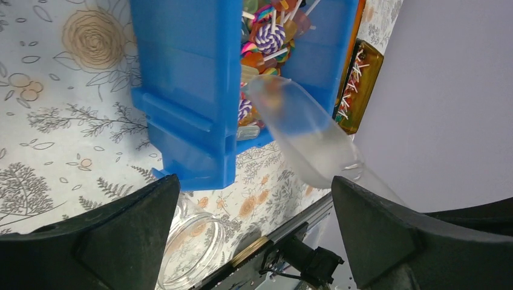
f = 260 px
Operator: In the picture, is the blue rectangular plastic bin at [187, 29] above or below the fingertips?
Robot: The blue rectangular plastic bin at [187, 29] appears above the fingertips in the picture.
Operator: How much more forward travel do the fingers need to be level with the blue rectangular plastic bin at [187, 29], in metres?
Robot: Approx. 0.064 m.
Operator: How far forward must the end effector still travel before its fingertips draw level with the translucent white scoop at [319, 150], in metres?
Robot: 0.053 m or so.
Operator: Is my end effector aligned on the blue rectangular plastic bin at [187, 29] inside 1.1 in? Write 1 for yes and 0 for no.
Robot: 0
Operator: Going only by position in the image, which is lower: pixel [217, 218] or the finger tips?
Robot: In the image, pixel [217, 218] appears lower than the finger tips.
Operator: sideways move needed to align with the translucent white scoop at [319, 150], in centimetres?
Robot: That's 5.2 cm to the right.
